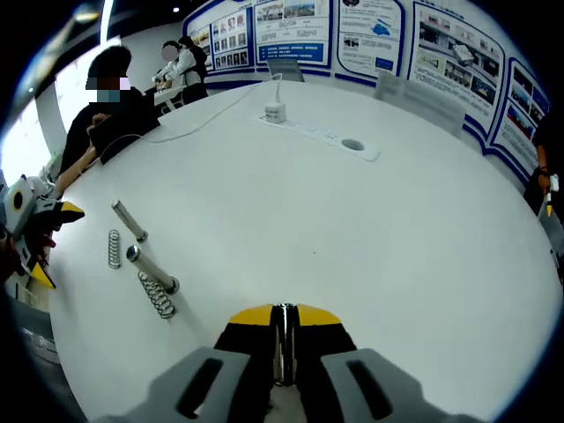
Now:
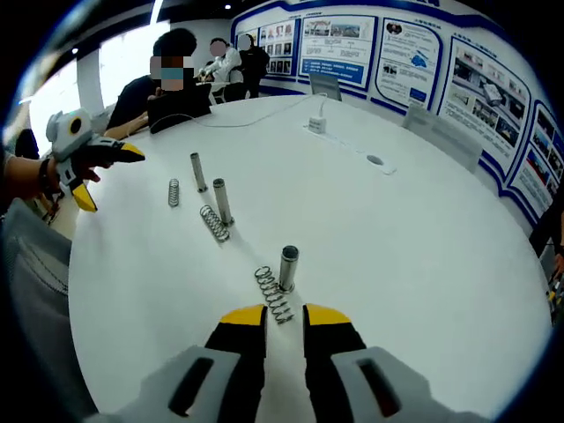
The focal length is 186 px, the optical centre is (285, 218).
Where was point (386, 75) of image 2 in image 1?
[348, 48]
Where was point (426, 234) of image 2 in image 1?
[432, 240]
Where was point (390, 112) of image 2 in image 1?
[358, 85]
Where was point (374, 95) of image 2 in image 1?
[338, 71]
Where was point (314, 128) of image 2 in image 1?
[271, 117]
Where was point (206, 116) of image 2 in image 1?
[154, 131]
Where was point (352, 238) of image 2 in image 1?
[337, 279]
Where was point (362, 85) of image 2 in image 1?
[324, 62]
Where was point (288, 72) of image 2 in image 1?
[246, 63]
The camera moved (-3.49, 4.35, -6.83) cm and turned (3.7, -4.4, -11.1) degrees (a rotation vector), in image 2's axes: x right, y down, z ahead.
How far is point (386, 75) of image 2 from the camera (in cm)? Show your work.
Same point in image 1: (348, 48)
Lens distortion: too large to triangulate
Depth ≈ 132.0 cm
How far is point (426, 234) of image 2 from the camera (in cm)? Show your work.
Same point in image 1: (432, 240)
Lens distortion: too large to triangulate
Depth ≈ 21.4 cm
